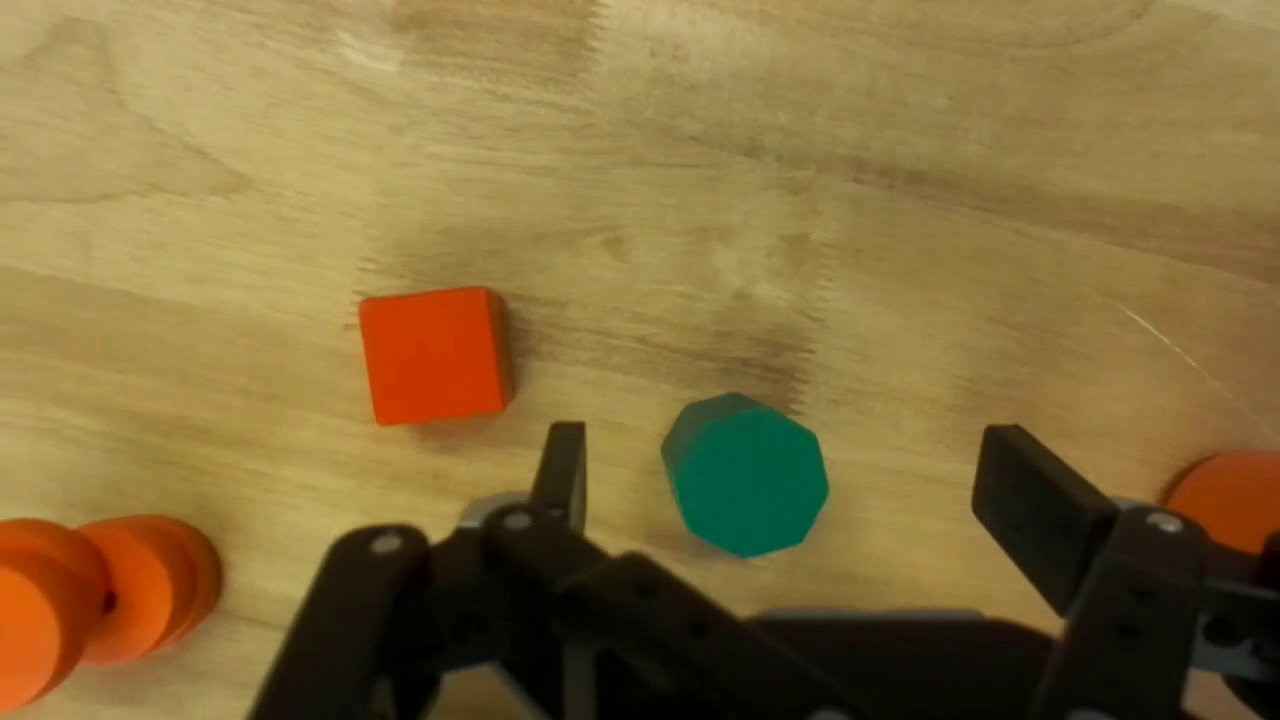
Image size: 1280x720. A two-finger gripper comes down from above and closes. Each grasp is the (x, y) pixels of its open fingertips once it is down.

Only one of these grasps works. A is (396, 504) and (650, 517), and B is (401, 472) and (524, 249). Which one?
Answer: B

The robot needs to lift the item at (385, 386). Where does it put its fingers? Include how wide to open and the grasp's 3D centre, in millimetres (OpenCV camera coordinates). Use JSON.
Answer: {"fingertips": [[347, 367], [546, 339]], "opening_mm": 55, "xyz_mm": [-55, -3, 205]}

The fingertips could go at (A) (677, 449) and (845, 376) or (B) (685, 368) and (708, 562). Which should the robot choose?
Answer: B

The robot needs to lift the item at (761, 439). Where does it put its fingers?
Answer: [[656, 538], [799, 384]]

